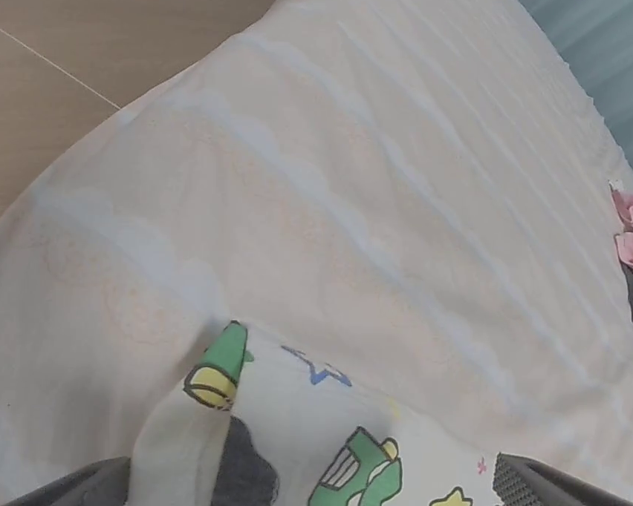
Can you tell how much farther the camera is from the point at [614, 437] than from the point at [19, 484]? [centimetres]
roughly 21.0 centimetres

What is the distance between the camera and the point at [17, 467]? [centimetres]
roughly 8.0 centimetres

What is the depth value of the point at [140, 350]? [centimetres]
roughly 11.2 centimetres

Is the point at [31, 470] at less than 4.1 centimetres from the camera? Answer yes or no.
no

